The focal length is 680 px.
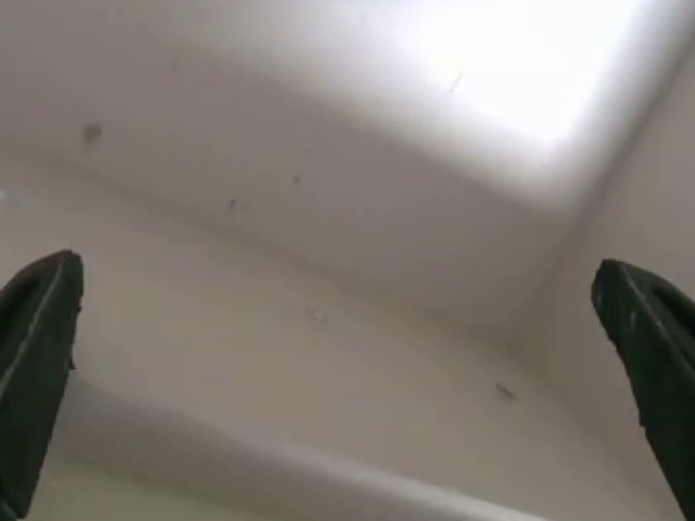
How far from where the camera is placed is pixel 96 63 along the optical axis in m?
0.231

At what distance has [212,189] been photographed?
0.253m

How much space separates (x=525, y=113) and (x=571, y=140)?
2.3 cm

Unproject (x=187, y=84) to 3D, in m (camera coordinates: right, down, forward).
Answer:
(-0.057, -0.063, 0.240)

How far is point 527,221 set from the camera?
285 mm

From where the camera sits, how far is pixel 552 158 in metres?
0.280

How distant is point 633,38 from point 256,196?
6.13 inches

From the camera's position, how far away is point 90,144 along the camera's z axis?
23.7 cm

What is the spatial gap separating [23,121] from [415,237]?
0.501 feet

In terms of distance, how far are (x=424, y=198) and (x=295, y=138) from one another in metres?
0.057

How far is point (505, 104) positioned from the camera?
270 millimetres

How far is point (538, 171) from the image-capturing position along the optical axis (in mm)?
280

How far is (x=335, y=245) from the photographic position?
0.271m

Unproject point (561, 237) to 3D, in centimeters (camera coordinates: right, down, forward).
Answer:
(8.7, -0.9, 28.7)

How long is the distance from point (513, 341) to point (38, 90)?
0.210 m

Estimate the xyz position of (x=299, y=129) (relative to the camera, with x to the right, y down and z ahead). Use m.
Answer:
(-0.018, -0.048, 0.255)

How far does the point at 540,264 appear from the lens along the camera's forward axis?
29.0 centimetres

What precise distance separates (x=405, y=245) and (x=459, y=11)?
3.52 inches
